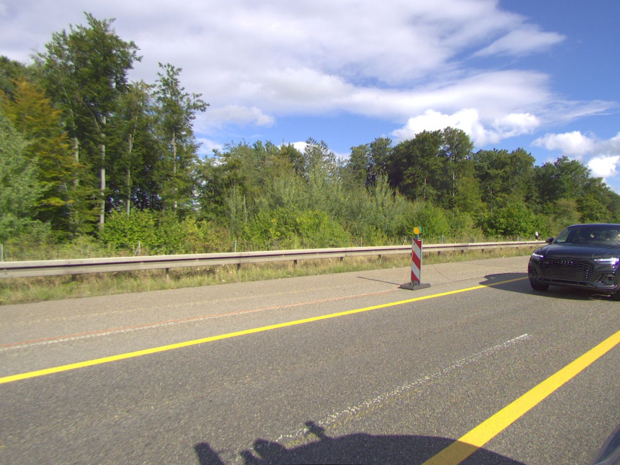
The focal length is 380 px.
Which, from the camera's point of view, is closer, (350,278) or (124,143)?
(350,278)

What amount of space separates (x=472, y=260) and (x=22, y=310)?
50.0ft

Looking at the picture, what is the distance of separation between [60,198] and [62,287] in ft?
121

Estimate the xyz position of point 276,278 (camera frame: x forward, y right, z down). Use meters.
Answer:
(10.57, -0.91, 1.22)

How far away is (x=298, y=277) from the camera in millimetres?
10786

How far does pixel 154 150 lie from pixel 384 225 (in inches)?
1887

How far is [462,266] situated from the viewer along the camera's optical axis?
13956 mm

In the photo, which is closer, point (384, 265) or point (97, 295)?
point (97, 295)

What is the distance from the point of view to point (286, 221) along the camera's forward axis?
88.5 feet

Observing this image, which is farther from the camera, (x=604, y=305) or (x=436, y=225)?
(x=436, y=225)

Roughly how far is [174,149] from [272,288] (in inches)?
2037

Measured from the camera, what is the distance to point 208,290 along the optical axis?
862 cm

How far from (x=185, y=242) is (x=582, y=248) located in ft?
61.1

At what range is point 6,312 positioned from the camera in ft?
21.7

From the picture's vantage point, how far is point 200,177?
46.0 m

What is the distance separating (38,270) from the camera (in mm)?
8015

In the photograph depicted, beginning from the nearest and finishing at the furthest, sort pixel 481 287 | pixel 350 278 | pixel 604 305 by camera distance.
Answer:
1. pixel 604 305
2. pixel 481 287
3. pixel 350 278

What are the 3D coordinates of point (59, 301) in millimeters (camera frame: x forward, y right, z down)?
(7497, -4722, 1248)

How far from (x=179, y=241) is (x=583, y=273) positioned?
18936mm

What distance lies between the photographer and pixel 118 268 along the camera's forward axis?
8900 mm

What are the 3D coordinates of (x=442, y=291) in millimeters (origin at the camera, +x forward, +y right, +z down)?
(8654, 3032, 1296)

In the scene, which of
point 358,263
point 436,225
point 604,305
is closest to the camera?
point 604,305

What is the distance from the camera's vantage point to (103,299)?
25.1 feet
